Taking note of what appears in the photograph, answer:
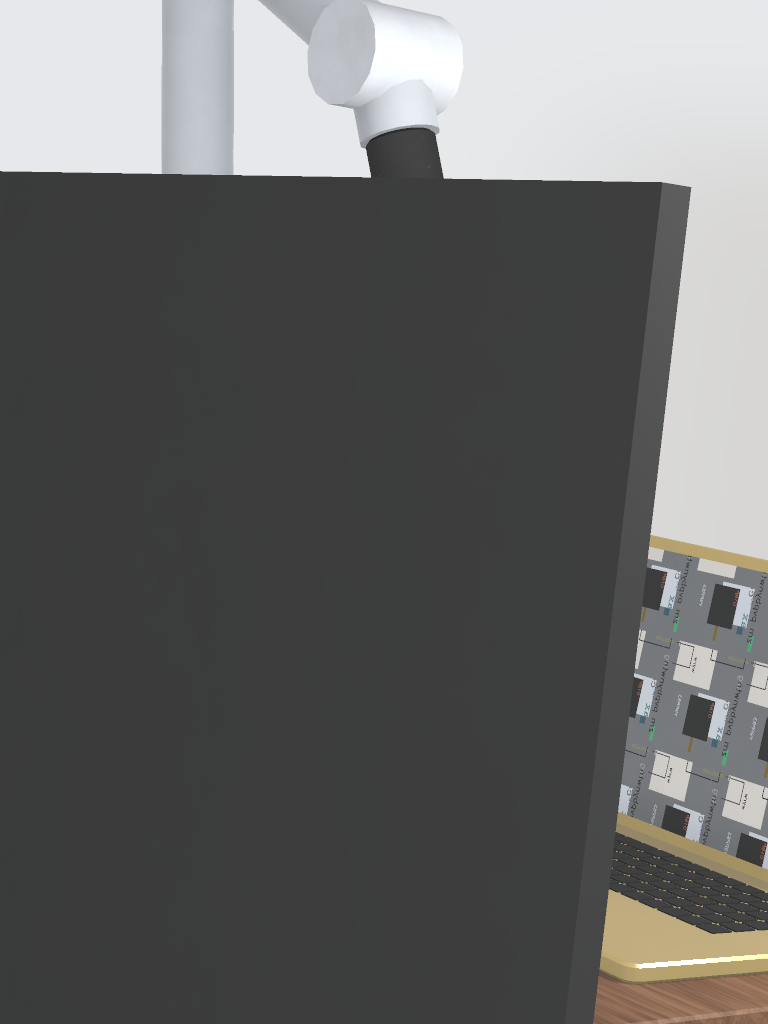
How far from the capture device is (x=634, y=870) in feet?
5.06

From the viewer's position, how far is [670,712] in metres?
1.67

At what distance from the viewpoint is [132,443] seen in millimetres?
1601

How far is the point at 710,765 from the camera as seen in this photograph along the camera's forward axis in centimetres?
162.1

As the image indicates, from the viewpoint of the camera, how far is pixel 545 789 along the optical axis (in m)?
1.21

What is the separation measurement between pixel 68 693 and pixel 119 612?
3.78 inches

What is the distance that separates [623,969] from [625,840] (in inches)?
12.72

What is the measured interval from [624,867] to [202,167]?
0.92 m

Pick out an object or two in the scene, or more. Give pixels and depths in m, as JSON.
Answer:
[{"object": "laptop", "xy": [694, 775], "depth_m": 1.634}]

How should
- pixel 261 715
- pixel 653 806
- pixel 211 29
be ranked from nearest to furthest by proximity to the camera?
pixel 261 715
pixel 653 806
pixel 211 29

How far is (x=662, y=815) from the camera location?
1.65 metres

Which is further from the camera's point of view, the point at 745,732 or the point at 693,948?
the point at 745,732

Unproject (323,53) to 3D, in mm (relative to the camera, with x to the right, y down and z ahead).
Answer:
(-52, -395, 1952)

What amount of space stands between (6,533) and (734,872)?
0.61 m

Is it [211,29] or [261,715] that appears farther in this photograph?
[211,29]

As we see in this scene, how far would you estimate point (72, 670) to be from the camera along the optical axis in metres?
1.66

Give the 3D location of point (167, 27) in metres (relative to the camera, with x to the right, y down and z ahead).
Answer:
(-0.211, -0.471, 2.206)

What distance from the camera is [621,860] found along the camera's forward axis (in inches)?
61.77
